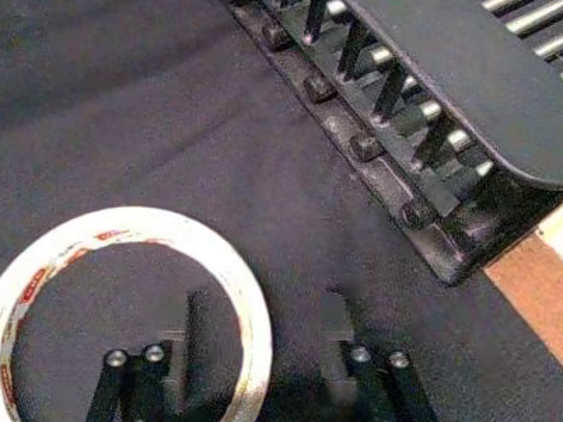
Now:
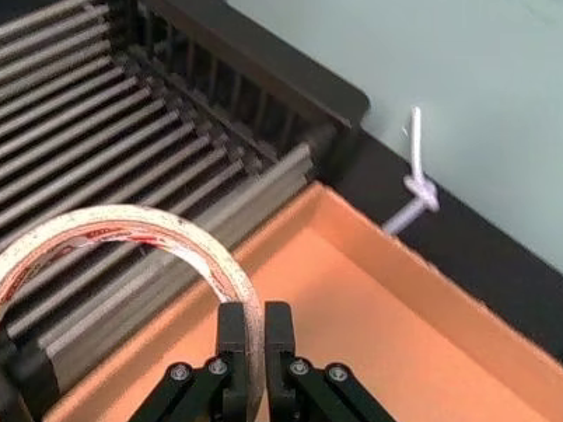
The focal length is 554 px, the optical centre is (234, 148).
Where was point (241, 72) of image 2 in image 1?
out of view
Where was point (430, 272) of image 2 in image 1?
out of view
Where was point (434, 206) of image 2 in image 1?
out of view
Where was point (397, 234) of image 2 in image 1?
out of view
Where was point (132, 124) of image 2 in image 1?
out of view
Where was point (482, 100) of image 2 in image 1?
out of view
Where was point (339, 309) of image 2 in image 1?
out of view
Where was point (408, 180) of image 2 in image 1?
out of view
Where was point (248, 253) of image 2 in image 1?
out of view
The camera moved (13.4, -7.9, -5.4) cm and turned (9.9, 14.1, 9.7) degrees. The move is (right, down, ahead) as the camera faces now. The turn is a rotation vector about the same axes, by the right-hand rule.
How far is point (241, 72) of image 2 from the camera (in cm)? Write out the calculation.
In image 1: out of view, so can't triangulate
Depth: about 35.2 cm
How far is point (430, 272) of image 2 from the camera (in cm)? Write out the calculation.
In image 1: out of view, so can't triangulate
Depth: about 30.6 cm
